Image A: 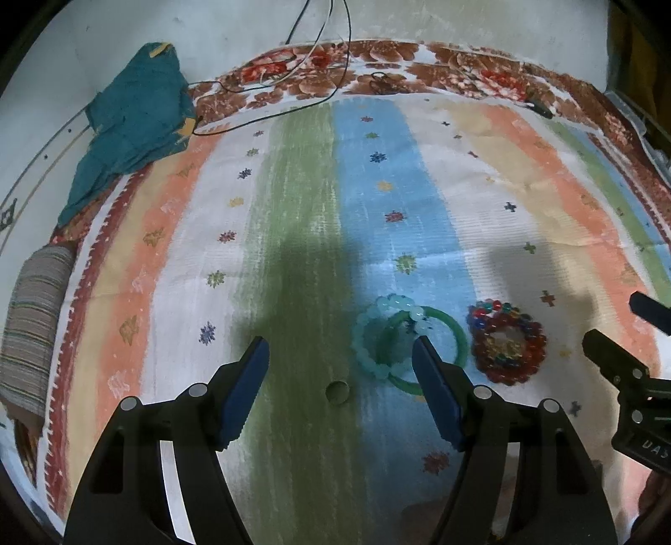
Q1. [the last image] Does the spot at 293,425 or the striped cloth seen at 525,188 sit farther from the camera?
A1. the striped cloth seen at 525,188

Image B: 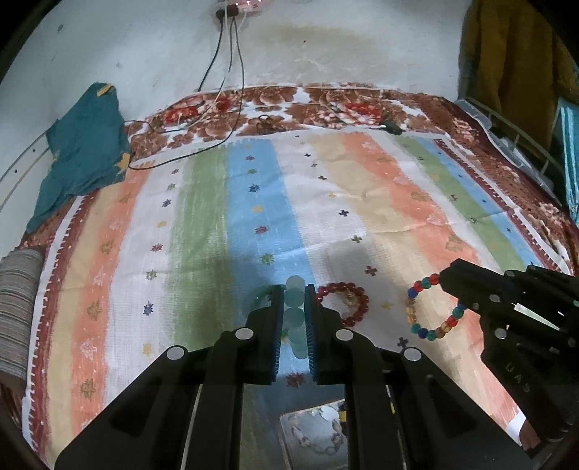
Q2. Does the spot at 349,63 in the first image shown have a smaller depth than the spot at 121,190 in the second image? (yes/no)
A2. no

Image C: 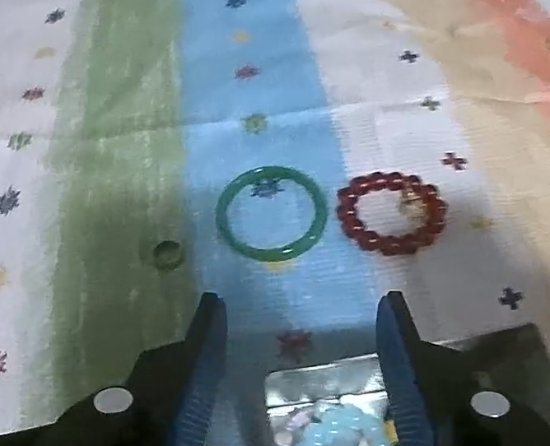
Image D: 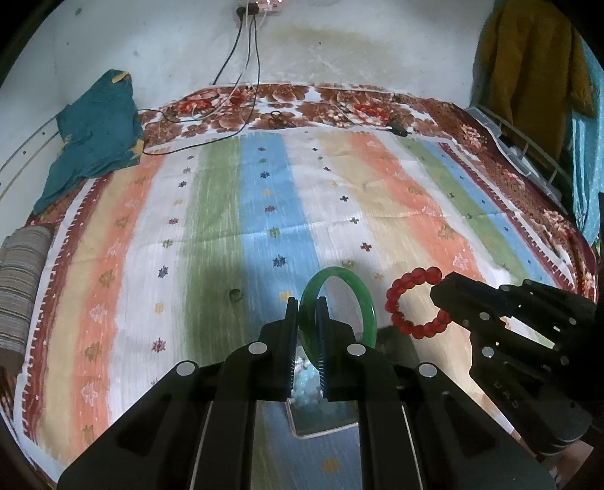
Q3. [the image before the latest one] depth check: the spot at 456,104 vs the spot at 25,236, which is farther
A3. the spot at 456,104

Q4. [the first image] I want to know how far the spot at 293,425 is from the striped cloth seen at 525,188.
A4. 381 mm

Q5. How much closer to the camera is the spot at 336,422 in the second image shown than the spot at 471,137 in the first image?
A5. 161 mm

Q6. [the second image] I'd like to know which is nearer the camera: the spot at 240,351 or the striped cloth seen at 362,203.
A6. the spot at 240,351

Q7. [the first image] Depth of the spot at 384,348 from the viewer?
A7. 198 mm

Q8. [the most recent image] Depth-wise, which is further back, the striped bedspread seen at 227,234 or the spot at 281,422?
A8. the striped bedspread seen at 227,234

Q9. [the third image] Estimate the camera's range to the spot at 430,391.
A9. 86 mm

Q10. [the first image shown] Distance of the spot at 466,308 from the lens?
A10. 204 mm

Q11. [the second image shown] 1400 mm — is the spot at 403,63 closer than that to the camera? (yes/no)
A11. yes

